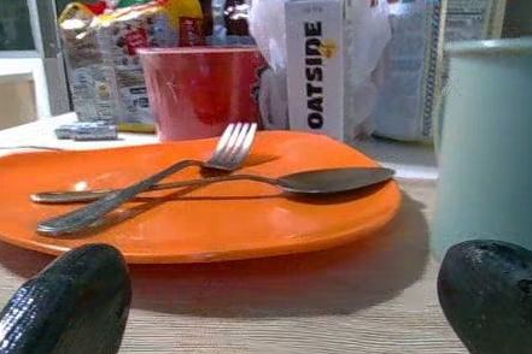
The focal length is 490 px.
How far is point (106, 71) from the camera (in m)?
0.513
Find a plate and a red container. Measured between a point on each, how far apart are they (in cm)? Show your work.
Plate: at (234, 219), depth ≈ 22.5 cm
Red container: at (203, 87), depth ≈ 40.1 cm
Offset in the image plane ≈ 11.5 cm
Depth offset = 40.1 − 22.5 = 17.6 cm
Straight-line distance = √(offset in the image plane² + depth offset²) = √(11.5² + 17.6²) = 21.0 cm
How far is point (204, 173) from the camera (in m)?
0.306
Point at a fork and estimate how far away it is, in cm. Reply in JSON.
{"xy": [234, 143], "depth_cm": 33.7}
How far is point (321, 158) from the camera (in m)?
0.309
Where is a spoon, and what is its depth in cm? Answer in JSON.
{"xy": [323, 182], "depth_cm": 25.6}
